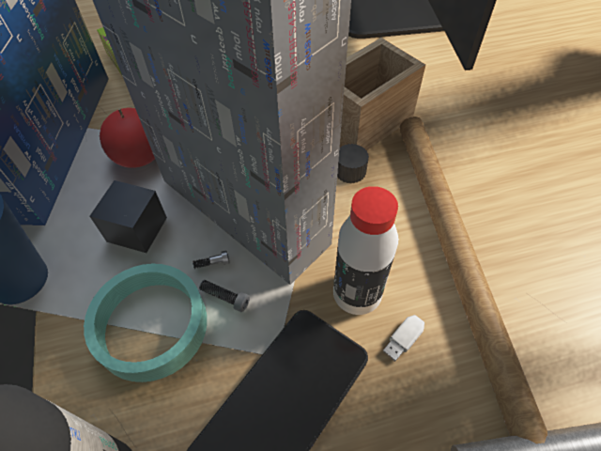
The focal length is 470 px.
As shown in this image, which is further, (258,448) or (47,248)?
(47,248)

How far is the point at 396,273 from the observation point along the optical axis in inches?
16.34

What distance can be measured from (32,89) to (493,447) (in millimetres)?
469

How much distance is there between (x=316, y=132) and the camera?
0.289m

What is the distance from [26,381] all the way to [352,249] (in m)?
1.214

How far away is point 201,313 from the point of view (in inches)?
14.53

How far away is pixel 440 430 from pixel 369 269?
132 mm

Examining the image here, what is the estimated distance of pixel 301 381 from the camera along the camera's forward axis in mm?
355

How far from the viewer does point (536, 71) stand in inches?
22.33

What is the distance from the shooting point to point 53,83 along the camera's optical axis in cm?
45.2

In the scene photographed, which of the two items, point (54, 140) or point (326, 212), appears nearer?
point (326, 212)

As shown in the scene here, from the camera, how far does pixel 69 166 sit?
19.08 inches

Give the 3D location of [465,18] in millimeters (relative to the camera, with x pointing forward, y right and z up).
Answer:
(439, 155, 194)

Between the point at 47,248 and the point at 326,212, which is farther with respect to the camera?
the point at 47,248

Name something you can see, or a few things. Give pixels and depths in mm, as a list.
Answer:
- bolt (212, 260): 413 mm
- bin (384, 101): 457 mm

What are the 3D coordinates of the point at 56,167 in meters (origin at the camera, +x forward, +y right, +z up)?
(0.462, -0.241, 0.057)

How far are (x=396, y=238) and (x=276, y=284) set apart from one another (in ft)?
0.423

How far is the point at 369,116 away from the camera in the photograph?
0.456m
